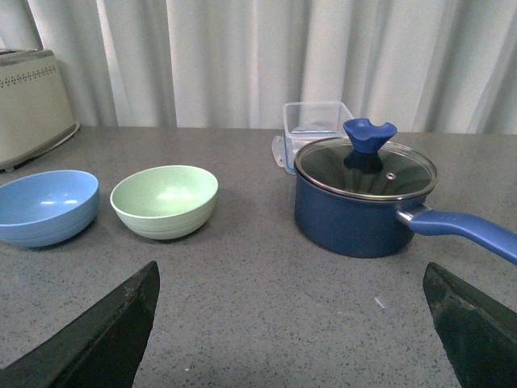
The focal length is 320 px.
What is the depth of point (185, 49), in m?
0.687
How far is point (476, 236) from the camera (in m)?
0.267
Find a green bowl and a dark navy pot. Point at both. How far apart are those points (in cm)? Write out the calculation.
Green bowl: pixel (166, 201), depth ≈ 46.7 cm
Dark navy pot: pixel (366, 198), depth ≈ 32.7 cm
Gap across the image ≈ 24.4 cm
Depth gap = 46.7 - 32.7 = 14.0 cm
Distance = √(gap across the image² + depth gap²) = √(24.4² + 14.0²) = 28.1 cm
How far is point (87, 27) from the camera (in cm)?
68.7
